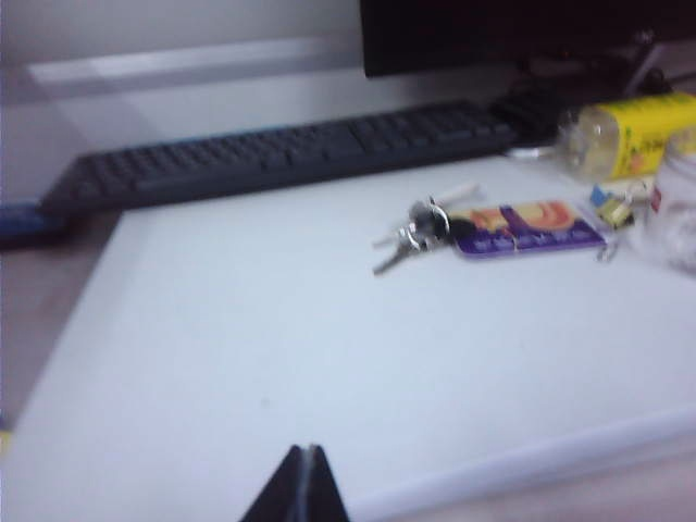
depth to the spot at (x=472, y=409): 23.1 centimeters
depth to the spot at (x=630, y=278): 30.7 centimeters
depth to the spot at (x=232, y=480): 20.9 centimeters
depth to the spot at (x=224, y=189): 44.9 centimeters
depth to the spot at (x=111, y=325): 30.6 centimeters
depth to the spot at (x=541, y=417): 22.4 centimeters
